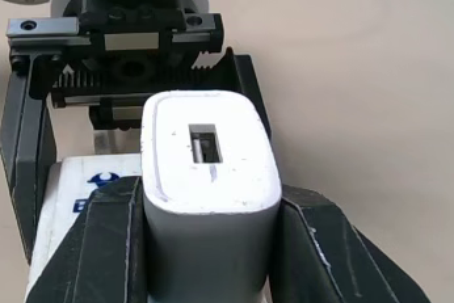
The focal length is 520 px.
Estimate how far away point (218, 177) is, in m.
0.086
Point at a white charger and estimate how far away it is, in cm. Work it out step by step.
Location: (210, 223)
Edge pixels: (151, 236), (272, 233)
Size in the image = √((272 - 151)² + (236 - 233)²) = 121 px
Physical size ≈ 1.9 cm
Depth = focal length × physical size / size in the image = 520 × 1.9 / 121 = 8.2 cm
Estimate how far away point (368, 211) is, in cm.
20.1
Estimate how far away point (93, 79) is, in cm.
19.9
